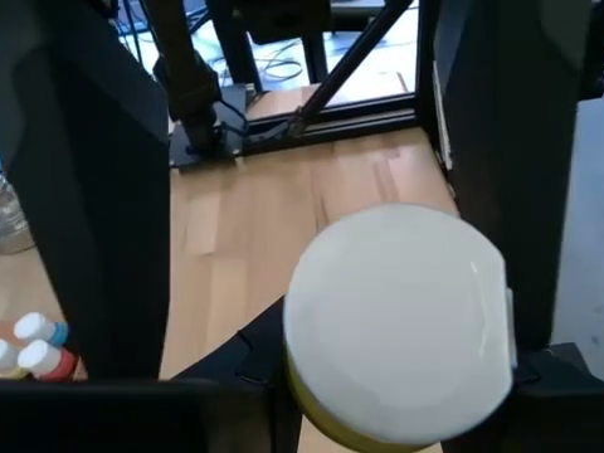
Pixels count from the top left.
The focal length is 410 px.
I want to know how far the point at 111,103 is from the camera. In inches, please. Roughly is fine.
Roughly 3 in.
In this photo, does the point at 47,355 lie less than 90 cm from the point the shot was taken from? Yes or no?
yes
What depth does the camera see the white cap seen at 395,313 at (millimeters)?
Looks like 44 mm.
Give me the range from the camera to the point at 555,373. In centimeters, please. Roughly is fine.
About 6 cm.
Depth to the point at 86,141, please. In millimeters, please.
Roughly 64 mm from the viewpoint.
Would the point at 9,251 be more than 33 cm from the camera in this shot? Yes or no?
yes
